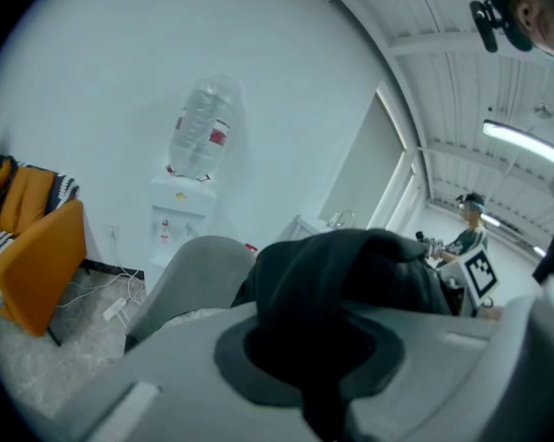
Where in the image can you see a chair?
column 188, row 277
Pixel column 410, row 123 is it farther from camera than pixel column 312, row 127?
yes
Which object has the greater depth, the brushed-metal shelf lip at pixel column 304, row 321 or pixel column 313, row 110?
no brushed-metal shelf lip in this image
